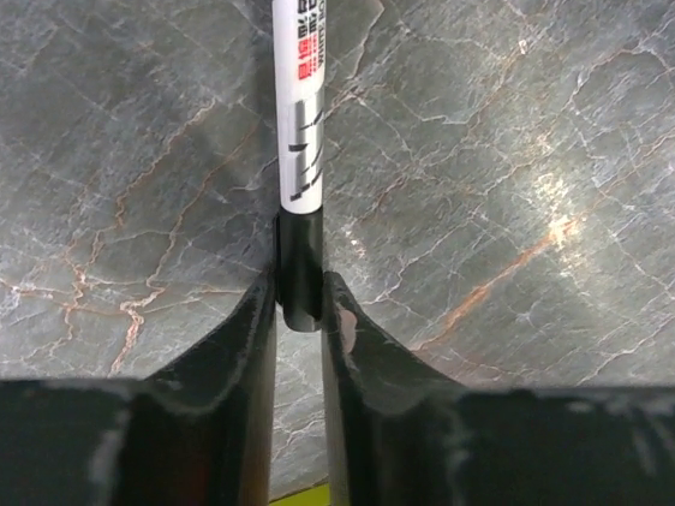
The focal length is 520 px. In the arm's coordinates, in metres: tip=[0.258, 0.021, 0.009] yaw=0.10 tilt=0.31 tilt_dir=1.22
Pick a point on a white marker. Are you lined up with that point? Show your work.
White marker: at (299, 73)
Where the gripper would land: (299, 284)
Gap right in the image ≈ -0.001 m
Gap up in the image ≈ 0.064 m
Image right, in the arm's axes = (cos(yaw), sin(yaw)) = (cos(0.10), sin(0.10)) = (0.995, 0.100)
Image up, in the arm's axes = (-sin(yaw), cos(yaw)) = (-0.100, 0.995)
Move = gap right × image right + gap up × image up = -0.001 × (0.995, 0.100) + 0.064 × (-0.100, 0.995) = (-0.007, 0.064) m
Target = tip + move = (0.258, 0.021) + (-0.007, 0.064) = (0.251, 0.085) m
Length of the move = √((-0.007)² + 0.064²) = 0.064 m
Lined up (within 0.02 m)? 0.064 ≥ 0.02, so no
